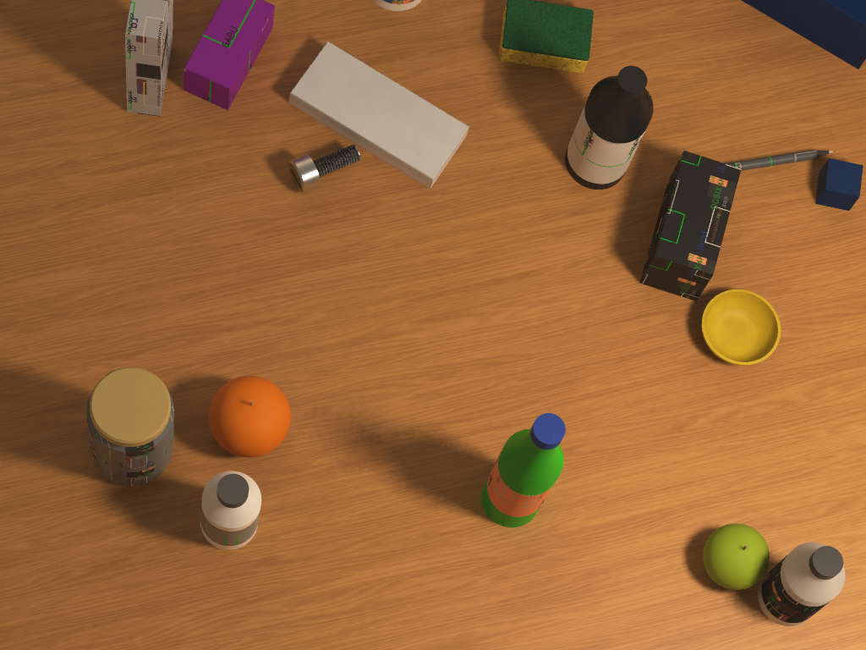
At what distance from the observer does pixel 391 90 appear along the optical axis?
2309mm

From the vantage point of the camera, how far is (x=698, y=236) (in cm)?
223.5

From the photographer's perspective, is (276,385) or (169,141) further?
(169,141)

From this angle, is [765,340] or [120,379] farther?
[765,340]

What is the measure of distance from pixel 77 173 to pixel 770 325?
74.3 cm

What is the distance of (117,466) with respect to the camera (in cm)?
208.8

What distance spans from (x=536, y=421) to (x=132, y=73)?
0.576 m

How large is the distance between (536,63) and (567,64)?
0.034 meters

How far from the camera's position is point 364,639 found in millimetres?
2122

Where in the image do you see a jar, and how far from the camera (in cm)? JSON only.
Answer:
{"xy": [130, 426], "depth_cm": 202.9}

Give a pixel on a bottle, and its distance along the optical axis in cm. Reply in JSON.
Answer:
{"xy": [525, 472], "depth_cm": 203.6}

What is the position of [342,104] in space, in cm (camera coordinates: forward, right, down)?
(229.6, -9.6, -23.4)

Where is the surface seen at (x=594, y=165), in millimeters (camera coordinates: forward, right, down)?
(2273, 170, -167)

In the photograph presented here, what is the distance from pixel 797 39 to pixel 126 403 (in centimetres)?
88.7

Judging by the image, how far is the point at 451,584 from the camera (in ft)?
7.061

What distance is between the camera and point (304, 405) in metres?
2.200

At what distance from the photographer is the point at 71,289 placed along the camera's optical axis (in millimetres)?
2214

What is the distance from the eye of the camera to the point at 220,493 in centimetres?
203.7

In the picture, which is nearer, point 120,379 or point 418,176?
point 120,379
